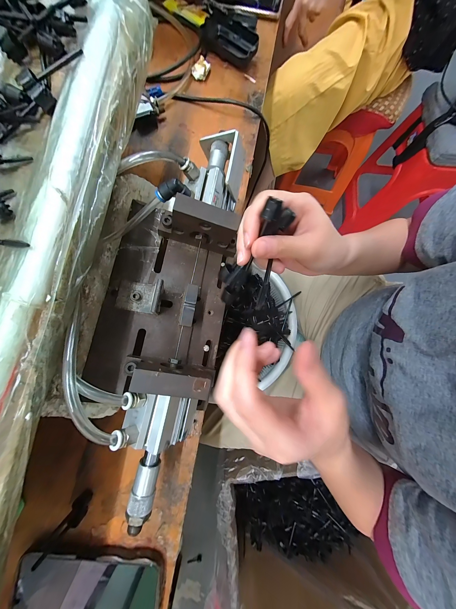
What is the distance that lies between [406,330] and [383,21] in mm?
734

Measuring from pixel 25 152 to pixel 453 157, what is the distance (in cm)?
102.8

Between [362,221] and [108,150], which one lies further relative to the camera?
[362,221]

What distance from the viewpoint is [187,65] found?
0.357 meters

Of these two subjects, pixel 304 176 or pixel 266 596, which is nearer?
pixel 266 596

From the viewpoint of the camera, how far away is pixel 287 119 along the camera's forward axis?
0.492 m

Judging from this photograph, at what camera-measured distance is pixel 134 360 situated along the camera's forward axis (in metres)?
0.215

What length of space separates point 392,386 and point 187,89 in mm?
566

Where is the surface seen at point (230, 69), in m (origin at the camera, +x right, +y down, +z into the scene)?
(0.006, -0.445, 0.368)

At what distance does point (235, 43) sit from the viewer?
1.216ft

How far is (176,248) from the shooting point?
260 mm

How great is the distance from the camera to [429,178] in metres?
0.663

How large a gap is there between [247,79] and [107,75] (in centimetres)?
31.6

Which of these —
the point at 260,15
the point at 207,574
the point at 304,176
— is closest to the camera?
the point at 260,15

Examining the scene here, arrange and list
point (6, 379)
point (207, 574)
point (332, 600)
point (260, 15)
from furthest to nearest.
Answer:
point (207, 574), point (332, 600), point (260, 15), point (6, 379)

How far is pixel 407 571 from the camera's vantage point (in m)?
0.173

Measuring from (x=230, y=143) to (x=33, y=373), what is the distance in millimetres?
322

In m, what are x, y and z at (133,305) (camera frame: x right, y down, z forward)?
(-0.113, 0.001, 0.233)

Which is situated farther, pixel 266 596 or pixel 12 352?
pixel 266 596

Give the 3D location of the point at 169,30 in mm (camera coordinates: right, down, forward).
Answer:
(-115, -537, 381)

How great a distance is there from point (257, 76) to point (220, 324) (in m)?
0.474

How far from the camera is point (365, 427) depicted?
30.3 cm

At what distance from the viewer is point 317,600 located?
1.548ft
